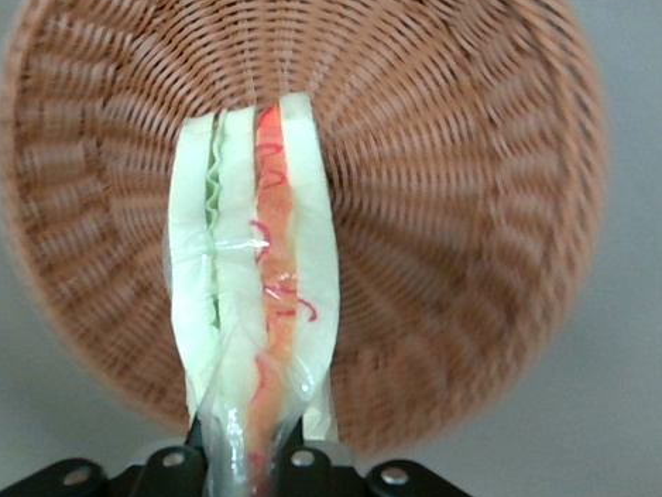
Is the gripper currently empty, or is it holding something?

It is holding something.

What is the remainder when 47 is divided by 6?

Five.

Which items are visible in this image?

A wicker basket, a wrapped sandwich, a black gripper and a grey surface.

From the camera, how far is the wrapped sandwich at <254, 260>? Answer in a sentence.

Seen from the camera, the wrapped sandwich at <254, 260> lies at a depth of 15.6 centimeters.

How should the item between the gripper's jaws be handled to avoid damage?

Grip it lightly to avoid crushing it.

